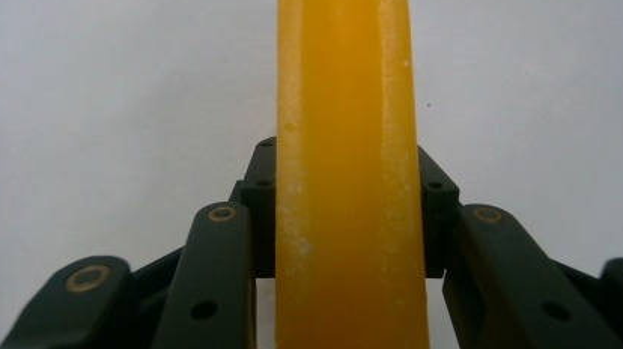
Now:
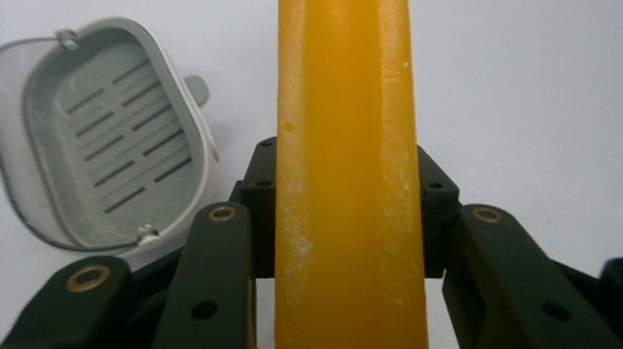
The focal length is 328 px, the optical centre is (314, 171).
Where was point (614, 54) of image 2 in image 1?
out of view
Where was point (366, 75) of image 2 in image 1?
moved
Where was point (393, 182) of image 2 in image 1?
moved
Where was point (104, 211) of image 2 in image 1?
out of view
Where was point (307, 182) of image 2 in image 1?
moved
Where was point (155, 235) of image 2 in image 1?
out of view
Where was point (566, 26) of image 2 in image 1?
out of view
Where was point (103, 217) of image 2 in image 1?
out of view
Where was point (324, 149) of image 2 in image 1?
moved
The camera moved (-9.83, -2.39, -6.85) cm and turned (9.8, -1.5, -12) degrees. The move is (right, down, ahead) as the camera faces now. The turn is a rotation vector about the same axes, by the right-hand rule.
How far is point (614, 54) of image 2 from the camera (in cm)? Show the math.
In image 1: out of view, so can't triangulate
Depth by eye ≈ 24.8 cm
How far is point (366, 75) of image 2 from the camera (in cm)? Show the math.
In image 1: it moved, so can't triangulate
Depth by eye ≈ 7.6 cm
